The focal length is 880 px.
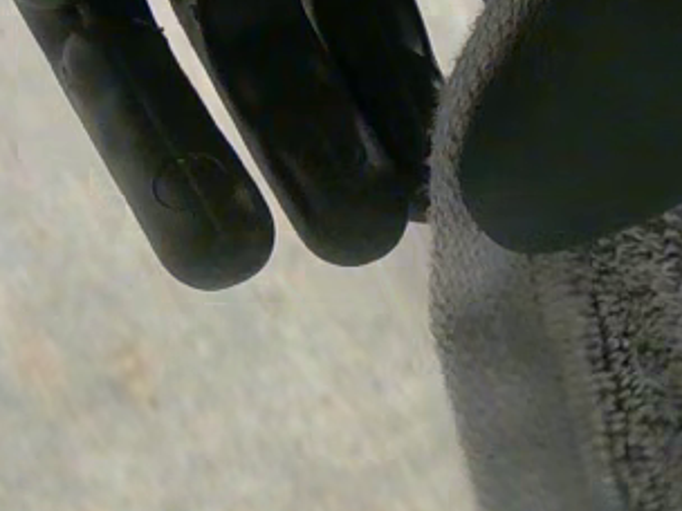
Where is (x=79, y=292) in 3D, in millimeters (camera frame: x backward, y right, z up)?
(-664, -187, -27)

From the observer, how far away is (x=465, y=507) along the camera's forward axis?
26.54 inches

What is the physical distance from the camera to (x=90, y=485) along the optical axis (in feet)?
2.121

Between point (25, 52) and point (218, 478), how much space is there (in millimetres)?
345

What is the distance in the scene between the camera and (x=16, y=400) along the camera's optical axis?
64.9 centimetres

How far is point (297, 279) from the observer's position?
683 millimetres

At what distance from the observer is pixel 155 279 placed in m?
0.671

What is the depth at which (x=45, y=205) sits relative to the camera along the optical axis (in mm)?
670

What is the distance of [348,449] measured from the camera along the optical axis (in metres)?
0.669

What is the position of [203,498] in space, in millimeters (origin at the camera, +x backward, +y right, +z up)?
(-653, -99, -177)

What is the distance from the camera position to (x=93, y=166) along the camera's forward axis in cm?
67.7

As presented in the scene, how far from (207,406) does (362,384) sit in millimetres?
115

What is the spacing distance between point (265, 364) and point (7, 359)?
0.179 m

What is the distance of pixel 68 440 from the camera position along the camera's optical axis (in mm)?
649

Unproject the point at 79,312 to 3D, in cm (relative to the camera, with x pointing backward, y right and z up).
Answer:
(-66.2, -18.6, -4.2)
